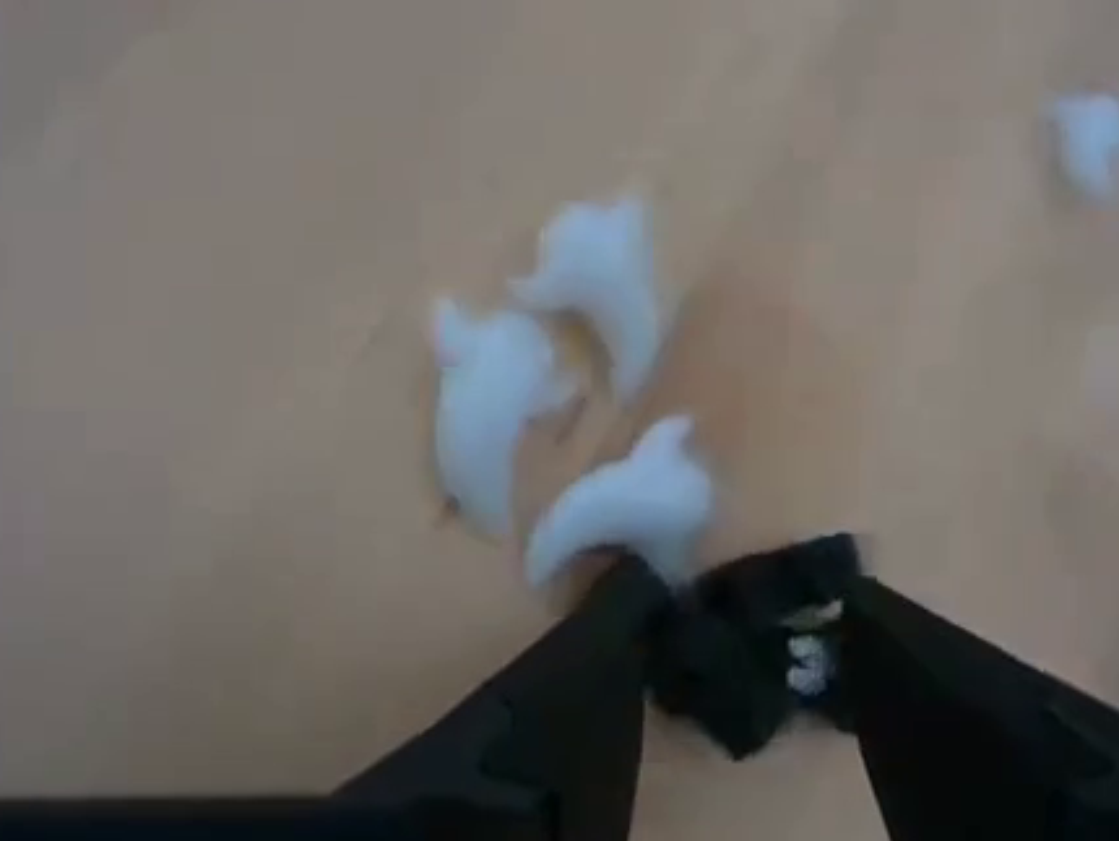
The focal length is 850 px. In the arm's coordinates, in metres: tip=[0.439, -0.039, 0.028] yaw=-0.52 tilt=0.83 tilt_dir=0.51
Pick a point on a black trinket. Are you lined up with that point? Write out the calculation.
Black trinket: pixel (753, 652)
Spot straight below the gripper: (679, 634)
Error right in the image ≈ 0.012 m
Error up in the image ≈ -0.002 m
Image right, in the arm's axes = (cos(yaw), sin(yaw)) = (cos(-0.52), sin(-0.52)) = (0.868, -0.497)
Image up, in the arm's axes = (-sin(yaw), cos(yaw)) = (0.497, 0.868)
Move = error right · image right + error up · image up = 0.012 · (0.868, -0.497) + (-0.002) · (0.497, 0.868) = (0.009, -0.008) m
Target = tip + move = (0.439, -0.039) + (0.009, -0.008) = (0.448, -0.047) m
Distance to move = √(0.009² + (-0.008)²) = 0.012 m
Lined up (within 0.02 m)? 0.012 < 0.02, so yes
